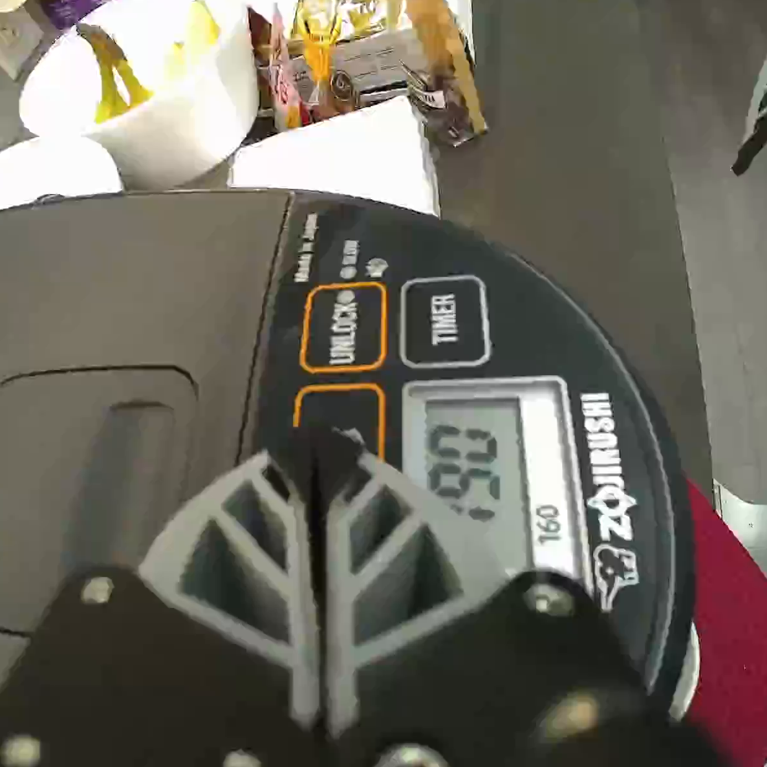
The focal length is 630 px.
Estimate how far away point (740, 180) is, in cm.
144.1
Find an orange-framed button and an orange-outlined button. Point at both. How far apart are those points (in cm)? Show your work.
Orange-framed button: at (343, 407), depth ≈ 12.2 cm
Orange-outlined button: at (337, 286), depth ≈ 14.0 cm
Offset across the image ≈ 2.4 cm
Depth offset = 14.0 − 12.2 = 1.8 cm
Straight-line distance = √(offset across the image² + depth offset²) = √(2.4² + 1.8²) = 3.0 cm
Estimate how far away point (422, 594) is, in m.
0.09
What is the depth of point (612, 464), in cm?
10.6
